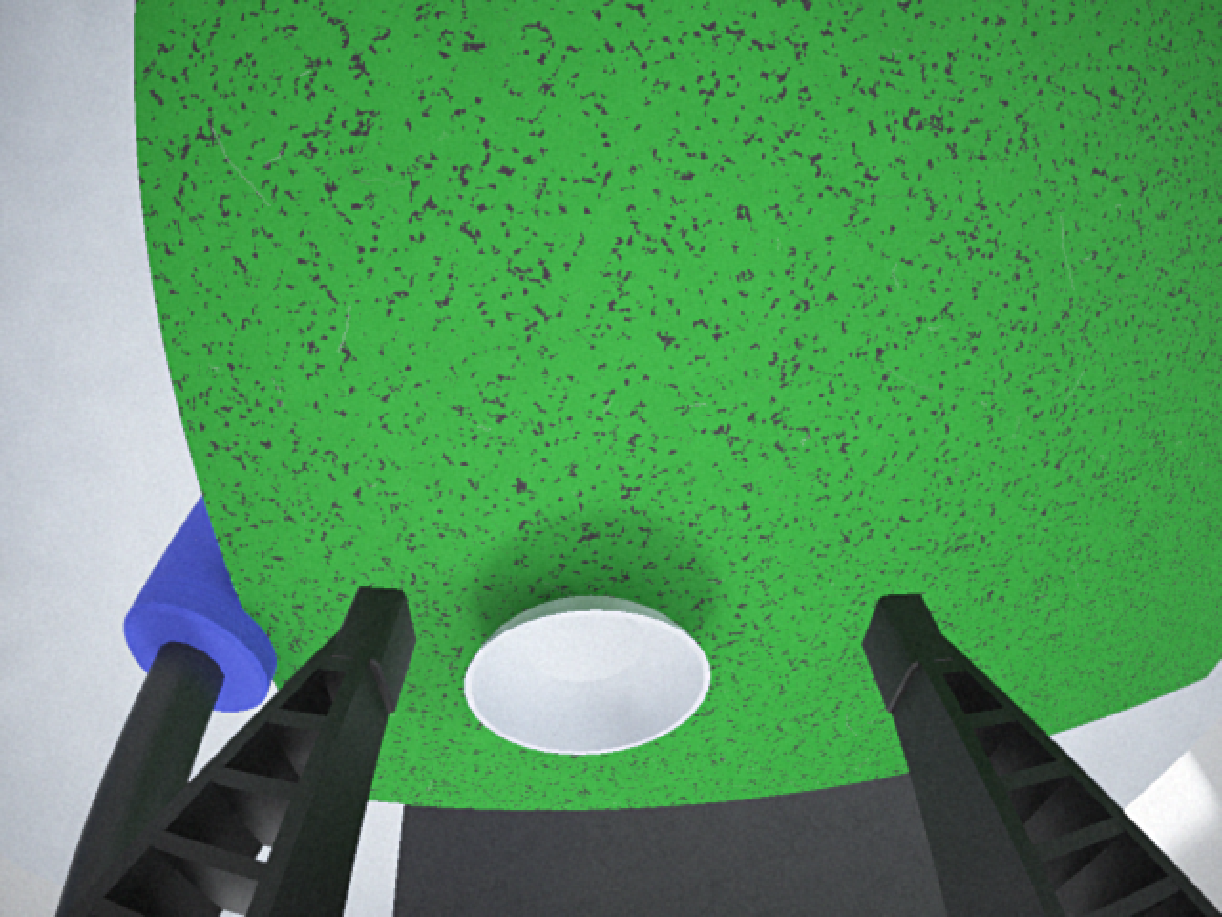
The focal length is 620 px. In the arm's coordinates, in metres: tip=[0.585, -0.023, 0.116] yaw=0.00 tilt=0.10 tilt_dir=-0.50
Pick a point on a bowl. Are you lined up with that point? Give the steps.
Bowl: at (587, 677)
Spot straight below the gripper: (600, 360)
Error right in the picture ≈ -0.005 m
Error up in the picture ≈ -0.173 m
Picture right, in the arm's axes = (cos(yaw), sin(yaw)) = (cos(0.00), sin(0.00)) = (1.000, 0.000)
Picture up, in the arm's axes = (-sin(yaw), cos(yaw)) = (0.000, 1.000)
Move = error right * picture right + error up * picture up = -0.005 * (1.000, 0.000) + (-0.173) * (0.000, 1.000) = (-0.005, -0.173) m
Goal = tip + move = (0.585, -0.023) + (-0.005, -0.173) = (0.580, -0.196) m
Distance to move = sqrt((-0.005)^2 + (-0.173)^2) = 0.173 m
Lined up (within 0.02 m)? 0.173 >= 0.02, so no
